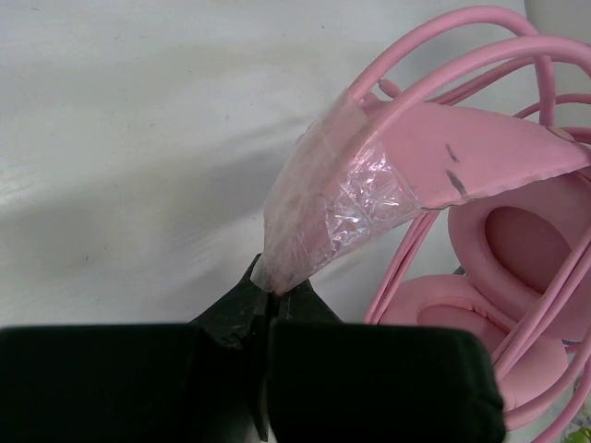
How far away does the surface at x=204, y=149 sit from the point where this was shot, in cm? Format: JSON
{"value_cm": 25.0}
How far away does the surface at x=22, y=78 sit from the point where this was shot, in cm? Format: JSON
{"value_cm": 18.7}
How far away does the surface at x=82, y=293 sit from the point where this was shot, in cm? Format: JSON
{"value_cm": 20.3}
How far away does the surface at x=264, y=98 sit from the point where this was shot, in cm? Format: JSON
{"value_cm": 28.1}
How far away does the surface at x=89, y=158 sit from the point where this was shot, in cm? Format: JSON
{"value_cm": 20.6}
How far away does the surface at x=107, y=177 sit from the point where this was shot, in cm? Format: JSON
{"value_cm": 21.2}
